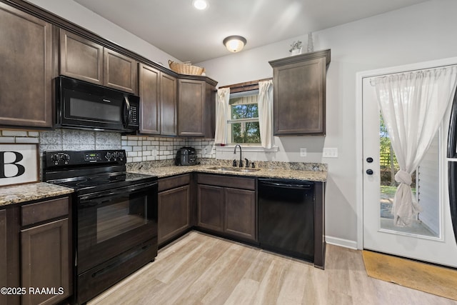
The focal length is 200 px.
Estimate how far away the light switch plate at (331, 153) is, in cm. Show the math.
Endpoints: (322, 152), (337, 152)
True size ≈ 20.3 cm
Size in the image = 337 - 322 = 15 px
Depth = focal length * true size / size in the image = 200 * 20.3 / 15 = 270.7 cm
